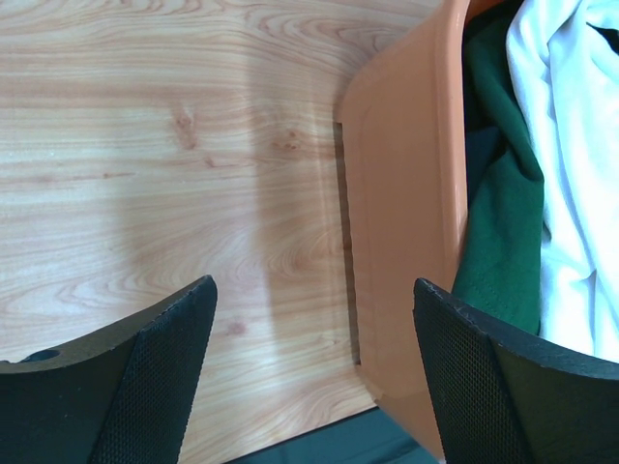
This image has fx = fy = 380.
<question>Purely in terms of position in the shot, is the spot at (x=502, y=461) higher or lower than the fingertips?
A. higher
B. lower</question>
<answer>B.</answer>
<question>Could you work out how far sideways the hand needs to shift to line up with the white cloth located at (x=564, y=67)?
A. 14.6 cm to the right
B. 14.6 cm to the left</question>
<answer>A.</answer>
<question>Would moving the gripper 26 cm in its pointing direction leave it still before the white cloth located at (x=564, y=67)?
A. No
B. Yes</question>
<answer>A.</answer>
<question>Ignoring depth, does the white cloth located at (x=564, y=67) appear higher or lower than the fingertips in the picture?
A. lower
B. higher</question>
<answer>B.</answer>
